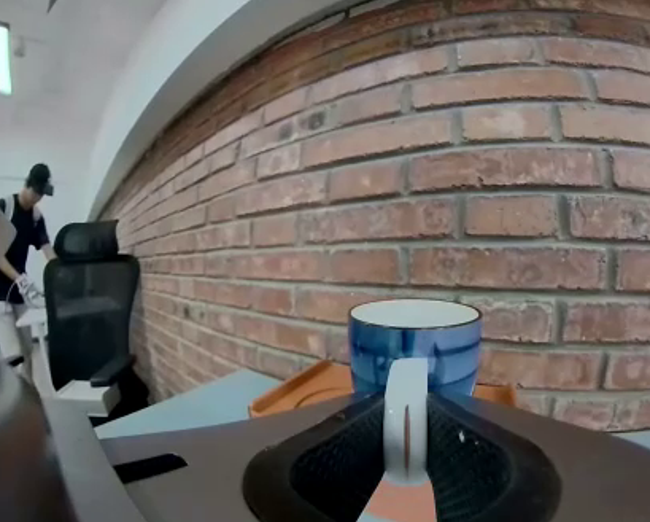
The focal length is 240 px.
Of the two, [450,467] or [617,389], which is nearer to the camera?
[450,467]

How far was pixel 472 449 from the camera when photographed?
55mm

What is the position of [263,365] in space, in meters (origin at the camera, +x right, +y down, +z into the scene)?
(-0.125, 0.193, 0.449)

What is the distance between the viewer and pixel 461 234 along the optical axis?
0.780 feet

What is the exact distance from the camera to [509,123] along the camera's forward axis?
7.91 inches

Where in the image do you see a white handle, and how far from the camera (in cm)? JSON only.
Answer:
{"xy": [404, 417], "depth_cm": 8.5}

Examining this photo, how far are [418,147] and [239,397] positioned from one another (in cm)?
45.4

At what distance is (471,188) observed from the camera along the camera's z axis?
231 millimetres

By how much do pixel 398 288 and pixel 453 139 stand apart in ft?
0.65

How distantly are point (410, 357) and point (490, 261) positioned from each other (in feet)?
0.61

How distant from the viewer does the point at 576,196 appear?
15.7cm

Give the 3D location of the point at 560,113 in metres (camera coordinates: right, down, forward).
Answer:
(0.247, -0.179, 0.162)

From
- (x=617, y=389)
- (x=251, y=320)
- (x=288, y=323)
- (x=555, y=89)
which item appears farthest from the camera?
(x=251, y=320)

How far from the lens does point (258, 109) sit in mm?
474

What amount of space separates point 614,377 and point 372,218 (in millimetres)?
358

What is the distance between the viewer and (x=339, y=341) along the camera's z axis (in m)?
0.34

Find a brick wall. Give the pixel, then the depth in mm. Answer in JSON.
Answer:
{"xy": [571, 190], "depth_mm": 160}

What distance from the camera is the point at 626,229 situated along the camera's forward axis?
0.391ft

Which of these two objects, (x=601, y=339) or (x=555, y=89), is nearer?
(x=601, y=339)

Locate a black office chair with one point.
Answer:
[89, 299]

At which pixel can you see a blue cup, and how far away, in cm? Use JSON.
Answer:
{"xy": [413, 344], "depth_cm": 10.0}
